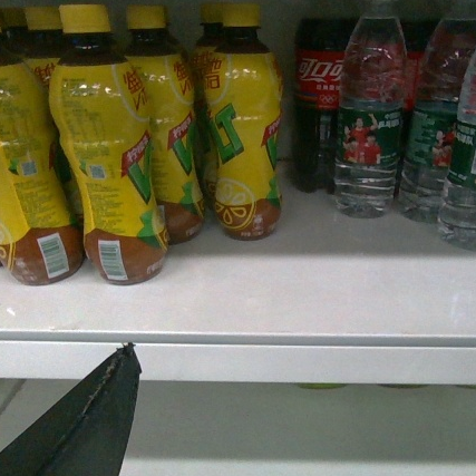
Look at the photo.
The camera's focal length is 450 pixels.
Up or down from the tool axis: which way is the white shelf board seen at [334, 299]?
down
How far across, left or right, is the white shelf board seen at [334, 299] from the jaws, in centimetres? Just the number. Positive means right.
+3.8
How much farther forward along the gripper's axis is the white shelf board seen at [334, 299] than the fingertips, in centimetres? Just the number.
22.1
